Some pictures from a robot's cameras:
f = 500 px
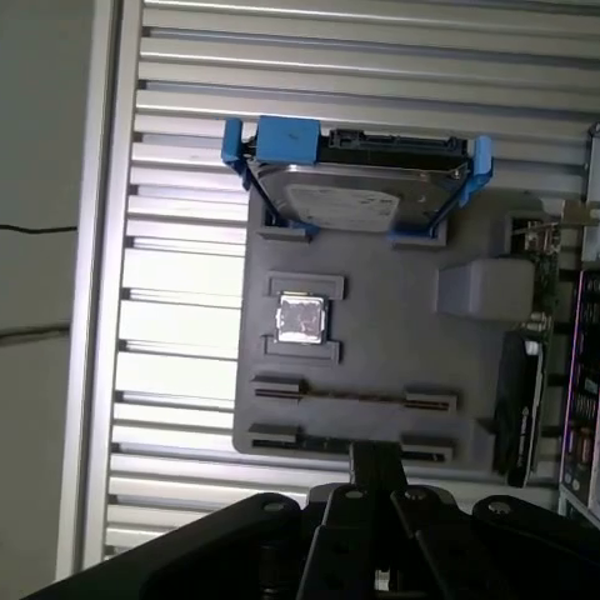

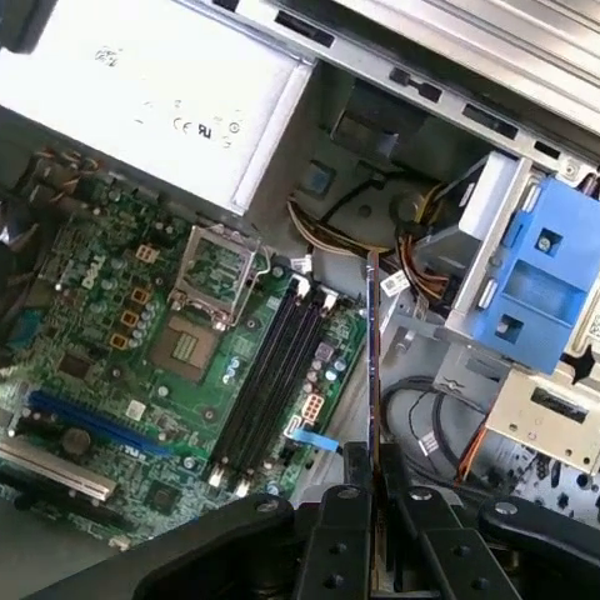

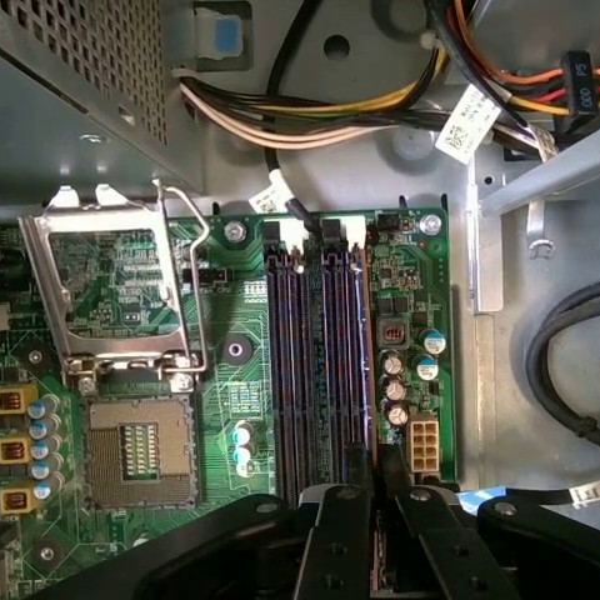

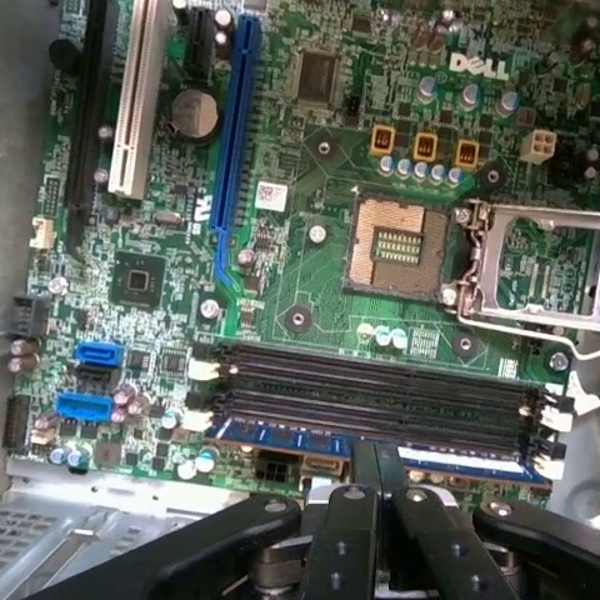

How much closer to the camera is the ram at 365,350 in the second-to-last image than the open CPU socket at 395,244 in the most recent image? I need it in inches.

1.6 inches.

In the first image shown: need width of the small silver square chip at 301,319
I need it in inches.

1.4 inches.

